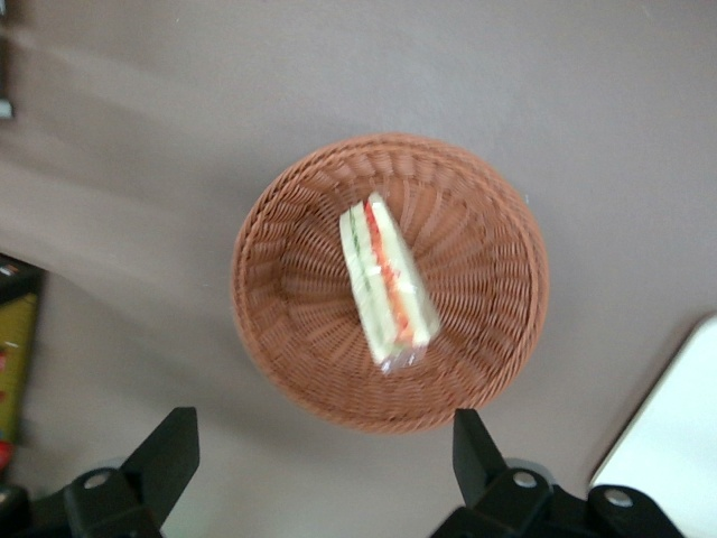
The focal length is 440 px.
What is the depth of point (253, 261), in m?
0.411
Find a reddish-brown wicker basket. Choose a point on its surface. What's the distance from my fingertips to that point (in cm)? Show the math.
Where the fingertips would meet: at (329, 414), depth ~ 16.3 cm
Reddish-brown wicker basket: at (472, 232), depth ~ 42.6 cm
Ahead = object depth - fingertip depth = 42.6 - 16.3 = 26.3 cm
Right of the fingertips ~ 12.1 cm
Down from the fingertips ~ -9.4 cm
Total distance = sqrt(ahead**2 + right**2 + down**2) = sqrt(26.3**2 + 12.1**2 + (-9.4)**2) = 30.4 cm
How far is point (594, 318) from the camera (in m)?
0.457
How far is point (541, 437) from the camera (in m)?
0.502
